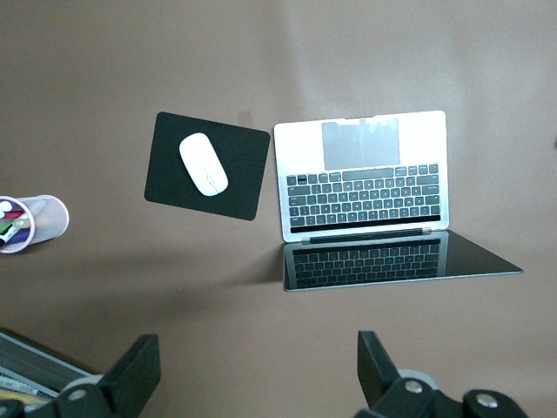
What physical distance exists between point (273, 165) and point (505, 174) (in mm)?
416

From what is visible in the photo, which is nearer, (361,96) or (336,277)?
(336,277)

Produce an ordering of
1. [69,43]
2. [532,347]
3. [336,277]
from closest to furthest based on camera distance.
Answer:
[336,277] → [69,43] → [532,347]

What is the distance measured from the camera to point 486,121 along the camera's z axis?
0.592m

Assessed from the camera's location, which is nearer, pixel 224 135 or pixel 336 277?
pixel 336 277

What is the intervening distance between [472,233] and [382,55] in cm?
35.7

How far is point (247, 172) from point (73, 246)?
35.2 cm

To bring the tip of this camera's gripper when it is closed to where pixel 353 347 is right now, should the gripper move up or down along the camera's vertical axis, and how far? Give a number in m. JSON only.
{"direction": "down", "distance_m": 0.191}

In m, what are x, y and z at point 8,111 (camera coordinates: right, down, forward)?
(-0.488, -0.180, 0.598)

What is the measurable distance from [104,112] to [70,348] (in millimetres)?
449

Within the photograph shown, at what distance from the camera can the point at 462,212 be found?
1.992 ft

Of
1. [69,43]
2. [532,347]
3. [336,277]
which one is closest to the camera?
[336,277]

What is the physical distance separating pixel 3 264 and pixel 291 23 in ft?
2.243

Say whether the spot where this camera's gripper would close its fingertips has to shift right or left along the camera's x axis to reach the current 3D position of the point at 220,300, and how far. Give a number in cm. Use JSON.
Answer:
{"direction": "left", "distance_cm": 10.3}

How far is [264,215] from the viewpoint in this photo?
0.612 m

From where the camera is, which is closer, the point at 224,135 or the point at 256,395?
the point at 224,135

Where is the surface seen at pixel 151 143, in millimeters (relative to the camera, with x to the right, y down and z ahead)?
(-231, -124, 601)

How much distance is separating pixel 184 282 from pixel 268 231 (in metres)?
0.184

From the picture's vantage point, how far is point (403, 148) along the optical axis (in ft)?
1.942

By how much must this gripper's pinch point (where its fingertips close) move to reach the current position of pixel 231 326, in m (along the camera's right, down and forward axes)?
(-0.084, 0.150, 0.467)

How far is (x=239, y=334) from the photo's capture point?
0.633m

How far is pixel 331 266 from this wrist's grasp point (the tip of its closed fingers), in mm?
330

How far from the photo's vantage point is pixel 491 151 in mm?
597

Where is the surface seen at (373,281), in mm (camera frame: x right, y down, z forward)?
(114, 85, 415)

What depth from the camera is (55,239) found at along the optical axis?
62.0 centimetres

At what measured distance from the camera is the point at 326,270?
47.0cm

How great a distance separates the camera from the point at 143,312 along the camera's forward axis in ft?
2.068
